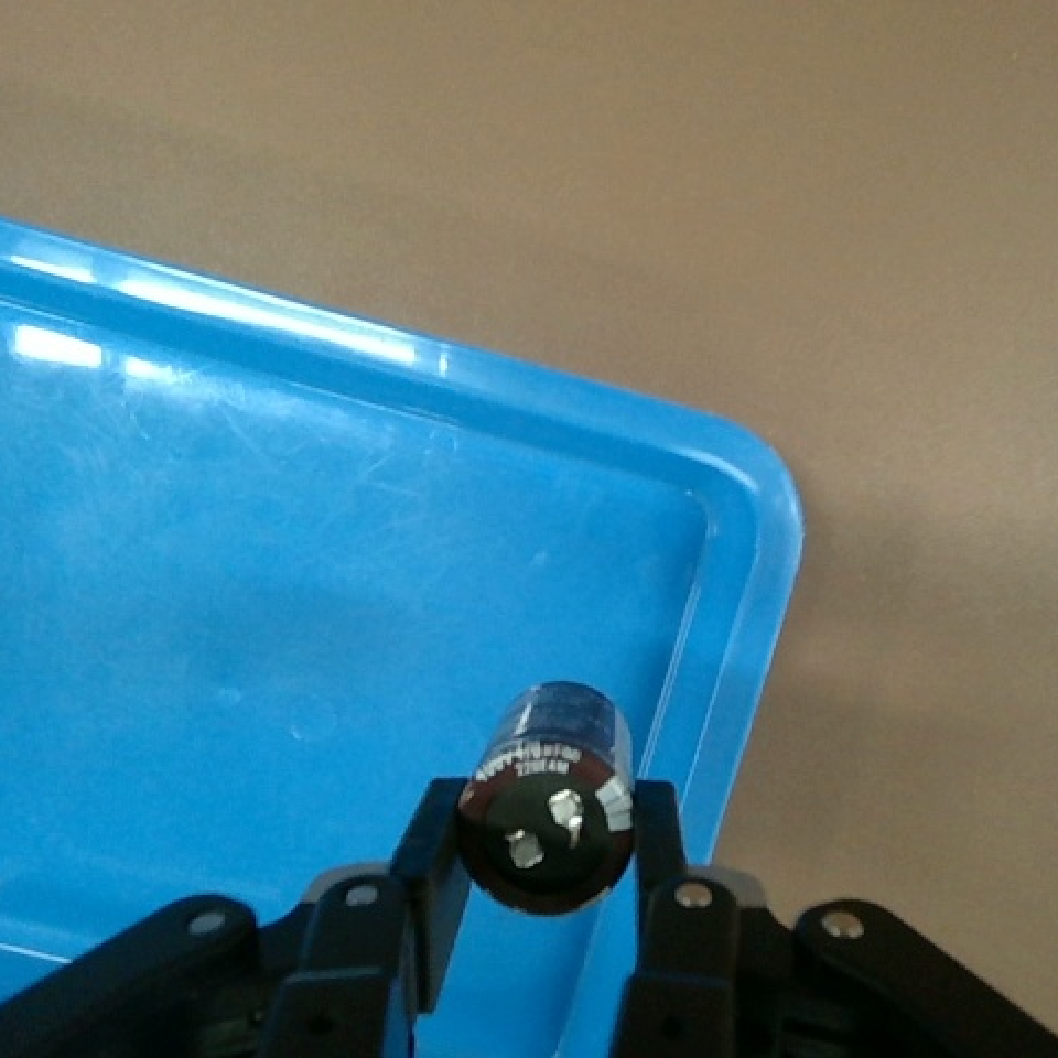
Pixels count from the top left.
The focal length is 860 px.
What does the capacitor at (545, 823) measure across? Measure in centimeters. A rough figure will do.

approx. 3 cm

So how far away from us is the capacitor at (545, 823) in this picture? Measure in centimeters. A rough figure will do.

approx. 14 cm

